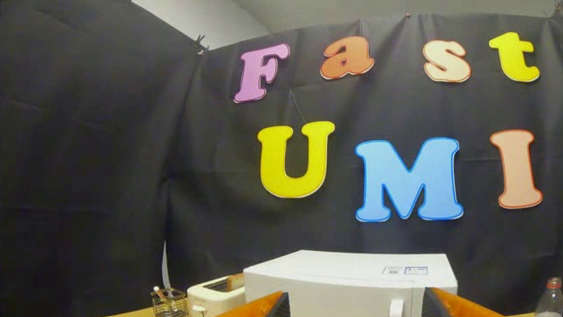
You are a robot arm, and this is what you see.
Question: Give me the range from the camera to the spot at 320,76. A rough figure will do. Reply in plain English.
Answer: The depth is 113 centimetres.

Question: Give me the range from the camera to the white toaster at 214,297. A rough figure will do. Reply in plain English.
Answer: The depth is 54 centimetres.

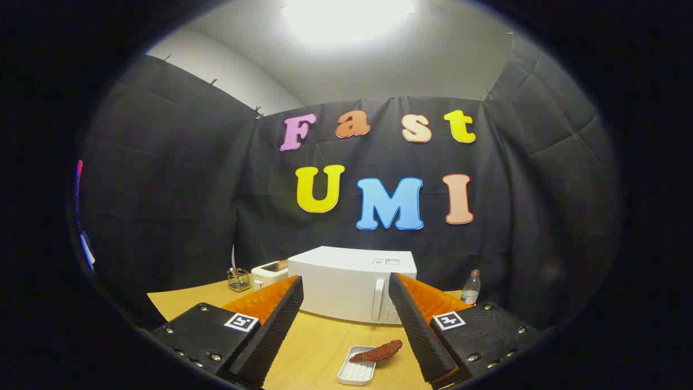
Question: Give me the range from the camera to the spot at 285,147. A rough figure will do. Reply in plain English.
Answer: The depth is 121 centimetres.

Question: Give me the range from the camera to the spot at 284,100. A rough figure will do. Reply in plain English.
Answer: The depth is 226 centimetres.

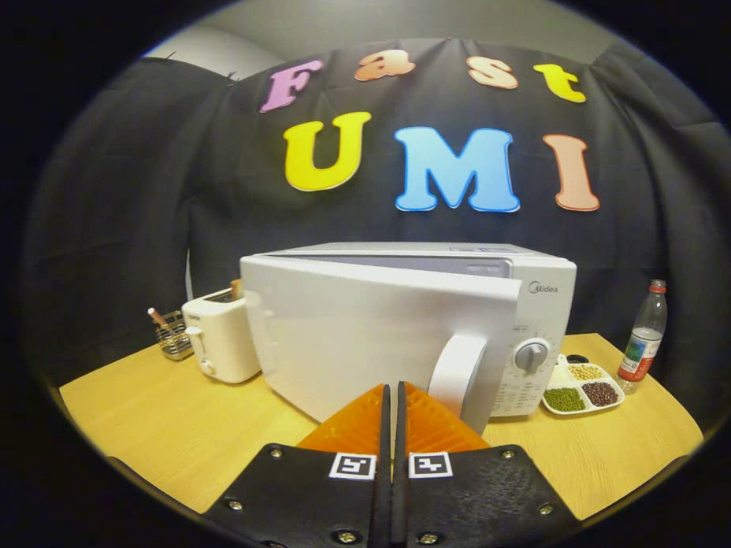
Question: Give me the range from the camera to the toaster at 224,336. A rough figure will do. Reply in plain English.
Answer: The depth is 35 centimetres.

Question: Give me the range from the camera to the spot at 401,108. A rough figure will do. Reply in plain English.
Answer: The depth is 65 centimetres.

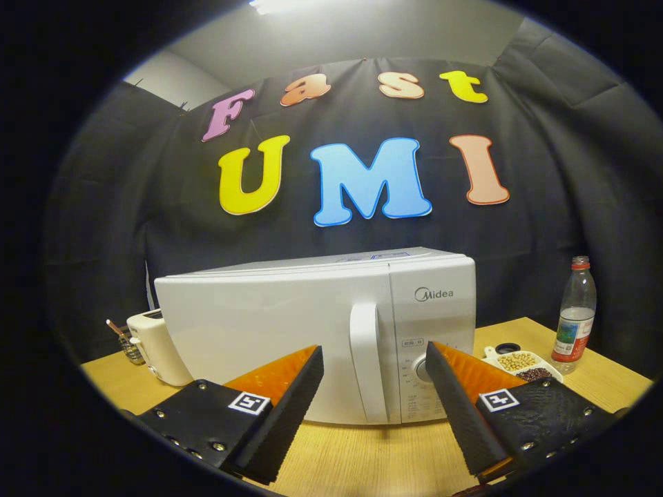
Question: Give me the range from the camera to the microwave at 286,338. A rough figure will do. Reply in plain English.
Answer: The depth is 19 centimetres.

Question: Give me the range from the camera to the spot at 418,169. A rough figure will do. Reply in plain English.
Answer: The depth is 60 centimetres.

